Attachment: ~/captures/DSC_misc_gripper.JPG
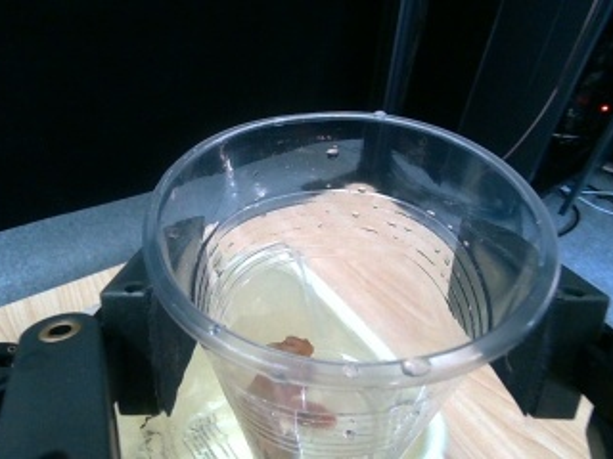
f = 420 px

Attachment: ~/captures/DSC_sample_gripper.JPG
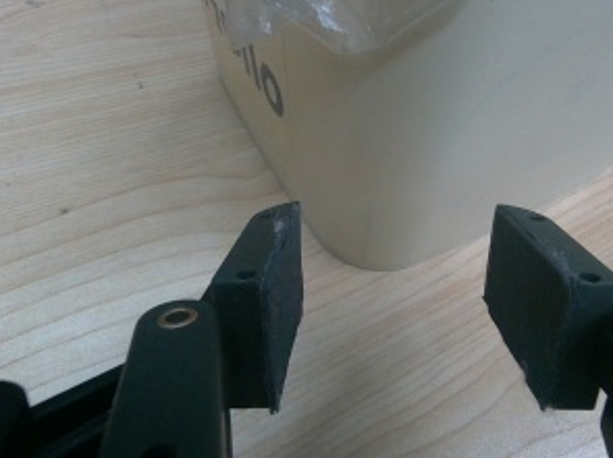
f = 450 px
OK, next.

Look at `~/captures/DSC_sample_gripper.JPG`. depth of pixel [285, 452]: 12.1 cm.
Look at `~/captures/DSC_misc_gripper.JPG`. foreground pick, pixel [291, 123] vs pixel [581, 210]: Pixel [291, 123].
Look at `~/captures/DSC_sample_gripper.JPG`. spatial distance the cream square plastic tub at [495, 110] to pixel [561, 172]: 6.8 cm.
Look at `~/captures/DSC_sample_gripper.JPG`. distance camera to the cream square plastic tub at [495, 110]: 9.6 cm.
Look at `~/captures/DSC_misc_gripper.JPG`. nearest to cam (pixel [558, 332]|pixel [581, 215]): Pixel [558, 332].
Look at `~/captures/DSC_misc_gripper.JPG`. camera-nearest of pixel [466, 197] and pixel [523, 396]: Pixel [523, 396].
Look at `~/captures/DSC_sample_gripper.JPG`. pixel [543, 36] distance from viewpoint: 8.3 cm.
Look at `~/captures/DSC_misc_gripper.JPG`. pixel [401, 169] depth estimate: 12.4 cm.
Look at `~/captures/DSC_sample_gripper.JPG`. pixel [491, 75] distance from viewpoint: 8.6 cm.
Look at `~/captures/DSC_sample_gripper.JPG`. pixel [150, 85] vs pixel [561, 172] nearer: Pixel [561, 172].
